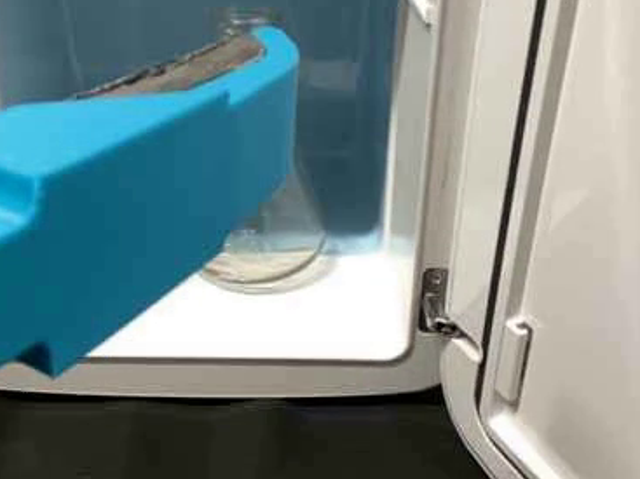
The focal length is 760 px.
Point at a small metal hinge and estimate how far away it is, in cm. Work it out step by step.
Position in the image: (435, 279)
Opposite edges: (439, 269), (439, 333)
Size in the image = 333 - 269 = 64 px
Actual size ≈ 2.9 cm
Depth = focal length * actual size / size in the image = 760 * 2.9 / 64 = 34.4 cm
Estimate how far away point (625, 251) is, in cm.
24.4
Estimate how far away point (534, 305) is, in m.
0.29
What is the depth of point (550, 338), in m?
0.29
